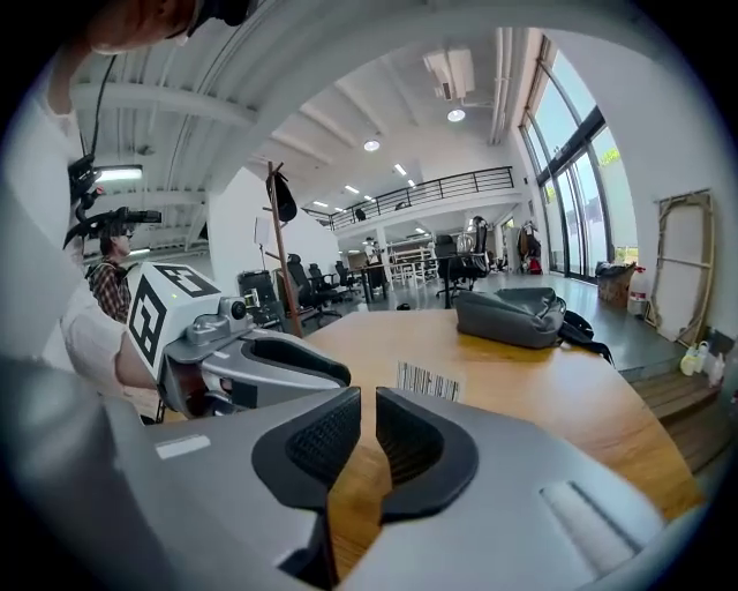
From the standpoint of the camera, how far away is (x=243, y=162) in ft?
5.01

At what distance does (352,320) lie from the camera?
0.90 m

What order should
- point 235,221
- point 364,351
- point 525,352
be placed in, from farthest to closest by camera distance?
point 235,221
point 364,351
point 525,352

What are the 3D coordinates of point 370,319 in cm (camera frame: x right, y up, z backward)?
(1.2, -9.5, -86.8)

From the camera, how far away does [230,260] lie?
2.40m

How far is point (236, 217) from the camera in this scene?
8.215 feet

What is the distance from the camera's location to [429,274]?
5.22 metres

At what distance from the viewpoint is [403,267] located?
16.932 feet

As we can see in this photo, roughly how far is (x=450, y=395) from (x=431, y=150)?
653.0 centimetres

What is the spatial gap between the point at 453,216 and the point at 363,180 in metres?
3.27

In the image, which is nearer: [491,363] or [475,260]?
[491,363]

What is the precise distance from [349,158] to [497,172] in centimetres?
464.4

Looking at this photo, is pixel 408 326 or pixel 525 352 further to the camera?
pixel 408 326

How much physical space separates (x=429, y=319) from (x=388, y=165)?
6041mm

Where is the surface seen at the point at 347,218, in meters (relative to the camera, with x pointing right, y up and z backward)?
(-0.796, 3.146, -6.310)

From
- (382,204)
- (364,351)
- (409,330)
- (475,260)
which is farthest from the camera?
(382,204)

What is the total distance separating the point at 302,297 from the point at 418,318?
7.135 ft

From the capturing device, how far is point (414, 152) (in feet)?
14.32

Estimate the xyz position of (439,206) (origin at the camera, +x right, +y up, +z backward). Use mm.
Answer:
(2316, 3053, -4993)

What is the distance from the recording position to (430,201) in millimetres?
5070

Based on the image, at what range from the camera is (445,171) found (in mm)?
4619

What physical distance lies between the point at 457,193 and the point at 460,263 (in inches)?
167.15

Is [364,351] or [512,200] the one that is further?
[512,200]
